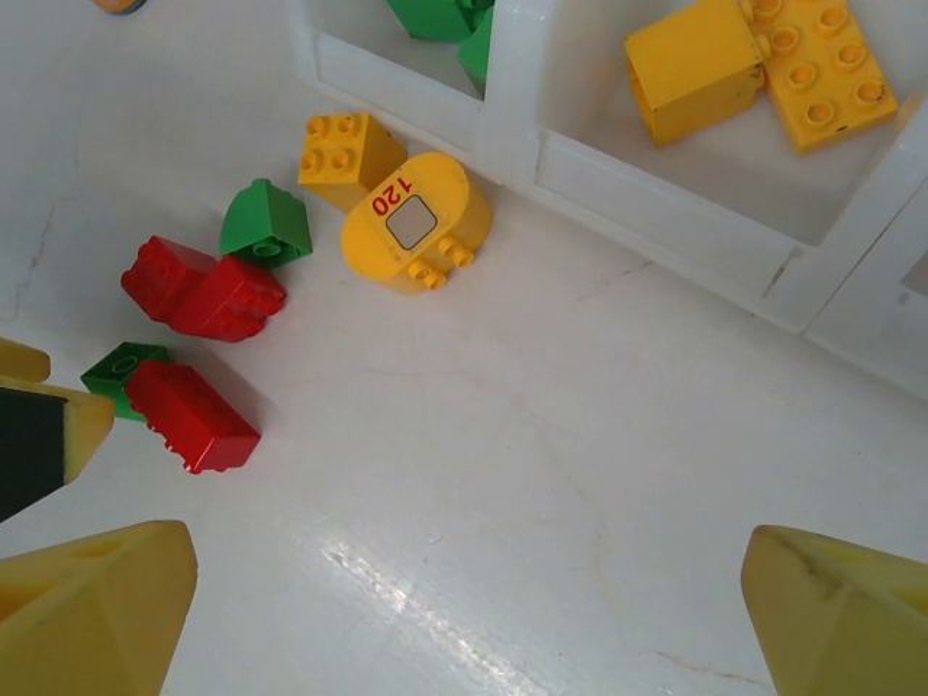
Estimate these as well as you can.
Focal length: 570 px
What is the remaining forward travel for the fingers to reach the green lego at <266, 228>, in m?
about 0.19 m
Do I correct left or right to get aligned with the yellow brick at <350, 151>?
left
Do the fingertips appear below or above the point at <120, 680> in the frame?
above
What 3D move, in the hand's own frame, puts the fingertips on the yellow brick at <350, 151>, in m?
left: 0.05 m / up: 0.04 m / forward: 0.18 m
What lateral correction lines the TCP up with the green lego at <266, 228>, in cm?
left: 9 cm
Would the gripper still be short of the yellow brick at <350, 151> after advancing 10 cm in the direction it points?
yes
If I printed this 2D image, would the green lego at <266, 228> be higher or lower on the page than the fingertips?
higher
